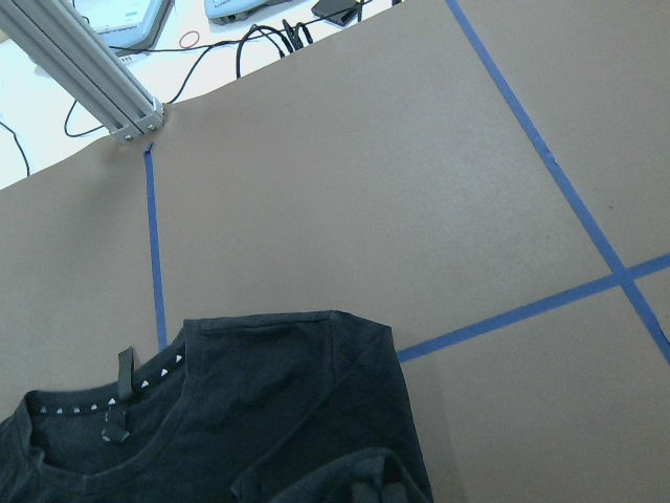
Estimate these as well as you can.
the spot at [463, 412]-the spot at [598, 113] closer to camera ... the spot at [463, 412]
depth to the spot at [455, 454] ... 351 millimeters
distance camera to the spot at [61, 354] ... 502 millimeters
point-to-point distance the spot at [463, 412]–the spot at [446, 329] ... 65 millimeters
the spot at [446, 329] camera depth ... 393 millimeters
